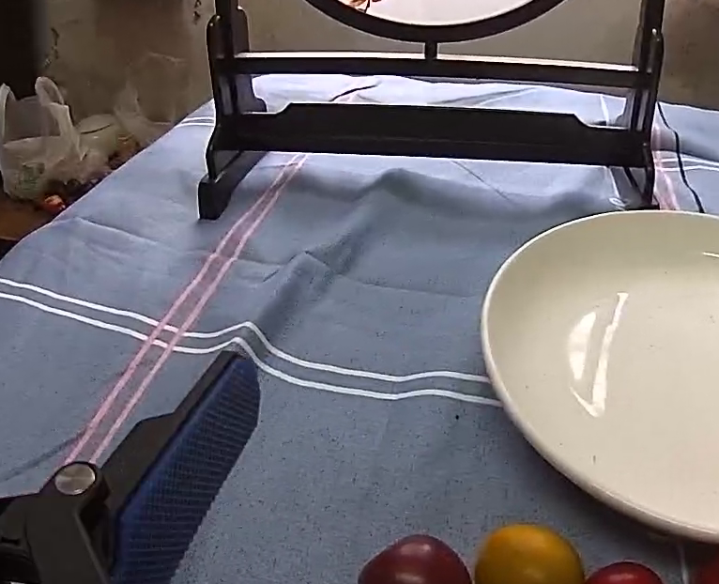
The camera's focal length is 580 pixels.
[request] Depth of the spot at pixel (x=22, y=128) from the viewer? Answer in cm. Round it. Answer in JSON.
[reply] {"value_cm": 106}
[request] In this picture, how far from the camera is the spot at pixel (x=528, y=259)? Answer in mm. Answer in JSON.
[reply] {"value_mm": 319}
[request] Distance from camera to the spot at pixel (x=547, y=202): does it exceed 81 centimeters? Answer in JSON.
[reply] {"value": false}
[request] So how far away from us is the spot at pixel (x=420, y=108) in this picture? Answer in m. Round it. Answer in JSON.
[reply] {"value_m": 0.45}
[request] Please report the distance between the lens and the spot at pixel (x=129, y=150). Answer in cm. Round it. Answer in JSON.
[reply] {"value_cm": 120}
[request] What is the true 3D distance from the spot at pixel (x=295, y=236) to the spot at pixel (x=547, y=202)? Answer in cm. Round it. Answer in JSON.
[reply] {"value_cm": 20}
